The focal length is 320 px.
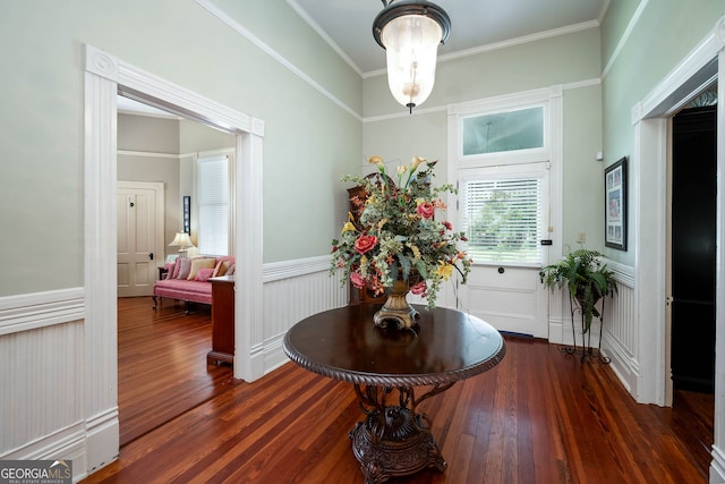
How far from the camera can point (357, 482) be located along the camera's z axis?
1.68m

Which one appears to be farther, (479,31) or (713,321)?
(479,31)

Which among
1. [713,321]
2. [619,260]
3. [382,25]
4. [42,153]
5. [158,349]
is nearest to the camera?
[42,153]

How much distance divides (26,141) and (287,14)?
8.54 ft

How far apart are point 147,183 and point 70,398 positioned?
20.4 feet

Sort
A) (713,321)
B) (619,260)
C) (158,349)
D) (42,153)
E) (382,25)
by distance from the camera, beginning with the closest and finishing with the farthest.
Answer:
(42,153), (382,25), (713,321), (619,260), (158,349)

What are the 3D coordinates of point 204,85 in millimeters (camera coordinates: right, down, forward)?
(-1190, -1177, 2410)

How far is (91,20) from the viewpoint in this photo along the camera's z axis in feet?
5.78

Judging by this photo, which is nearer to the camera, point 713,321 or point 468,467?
point 468,467

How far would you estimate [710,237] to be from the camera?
2.51 meters

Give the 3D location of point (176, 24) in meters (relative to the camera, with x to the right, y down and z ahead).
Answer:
(-1.28, -1.50, 2.21)

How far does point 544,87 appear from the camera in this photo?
12.6 feet

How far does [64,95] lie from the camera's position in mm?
1659

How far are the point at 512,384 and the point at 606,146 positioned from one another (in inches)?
106

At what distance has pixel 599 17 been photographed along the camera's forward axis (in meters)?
3.52

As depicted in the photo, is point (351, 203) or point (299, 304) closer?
point (299, 304)

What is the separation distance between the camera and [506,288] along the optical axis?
160 inches

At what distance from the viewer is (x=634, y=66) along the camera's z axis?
8.66ft

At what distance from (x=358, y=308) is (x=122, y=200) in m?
6.74

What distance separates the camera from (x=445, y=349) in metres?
1.51

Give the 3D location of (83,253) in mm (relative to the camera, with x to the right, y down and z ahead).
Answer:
(-1525, 62, 1748)

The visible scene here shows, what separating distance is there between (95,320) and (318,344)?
1.31 m

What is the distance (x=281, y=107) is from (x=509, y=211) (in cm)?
294
